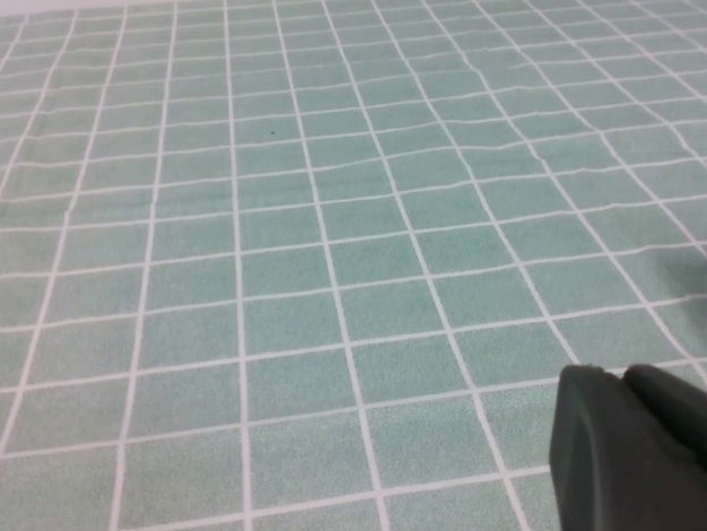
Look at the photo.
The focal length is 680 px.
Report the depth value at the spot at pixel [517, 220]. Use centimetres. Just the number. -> 41
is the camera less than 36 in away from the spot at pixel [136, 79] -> yes
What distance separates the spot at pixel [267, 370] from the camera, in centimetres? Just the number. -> 32
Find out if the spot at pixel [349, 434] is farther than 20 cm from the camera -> yes
